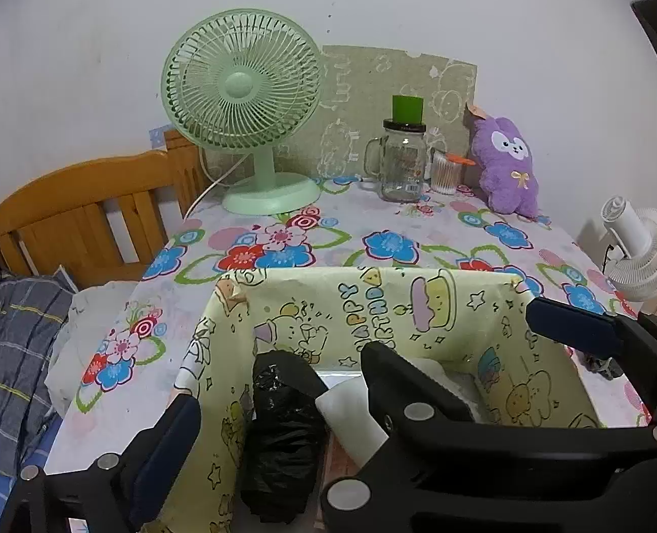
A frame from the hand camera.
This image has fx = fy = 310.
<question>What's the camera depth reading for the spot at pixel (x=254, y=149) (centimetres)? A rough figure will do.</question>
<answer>42 cm.</answer>
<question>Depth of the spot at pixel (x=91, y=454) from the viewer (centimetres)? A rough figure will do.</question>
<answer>15 cm.</answer>
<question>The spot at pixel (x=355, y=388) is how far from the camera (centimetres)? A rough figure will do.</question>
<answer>17 cm.</answer>
